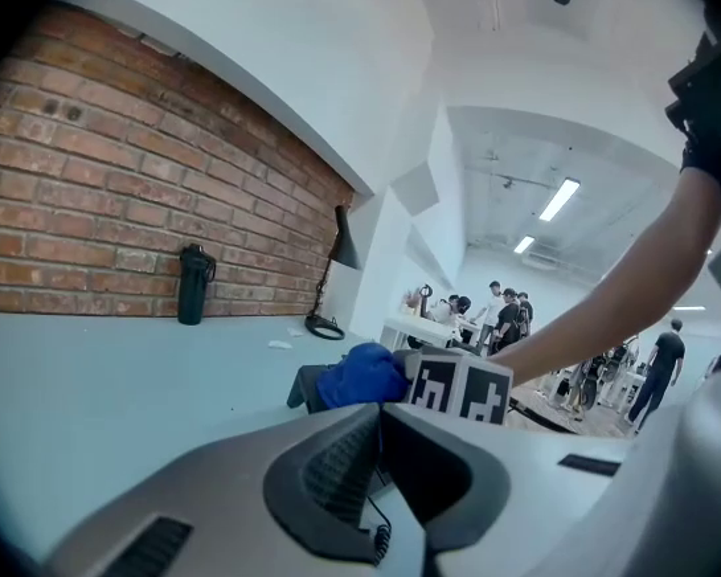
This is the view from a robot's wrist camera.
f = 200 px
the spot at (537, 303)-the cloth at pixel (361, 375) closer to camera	The cloth at pixel (361, 375)
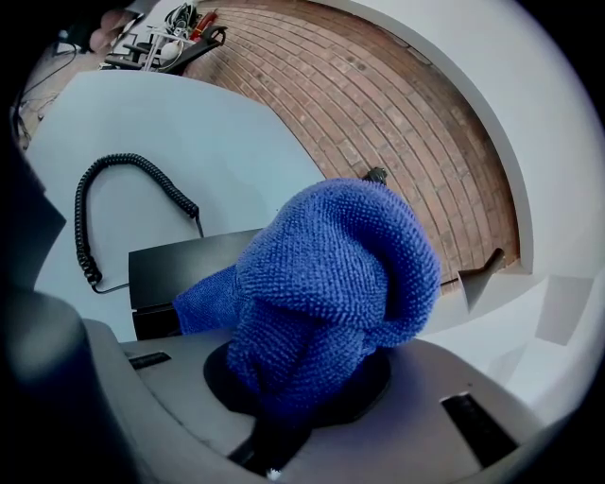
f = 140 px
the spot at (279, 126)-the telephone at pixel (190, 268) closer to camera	The telephone at pixel (190, 268)
